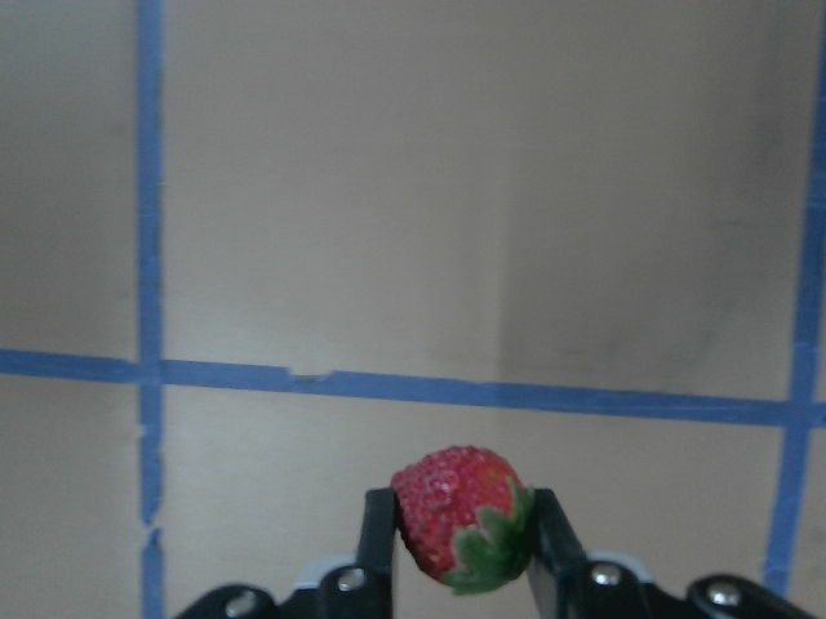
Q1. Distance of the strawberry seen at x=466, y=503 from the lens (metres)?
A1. 0.134

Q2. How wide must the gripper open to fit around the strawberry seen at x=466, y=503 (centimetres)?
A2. 3.1

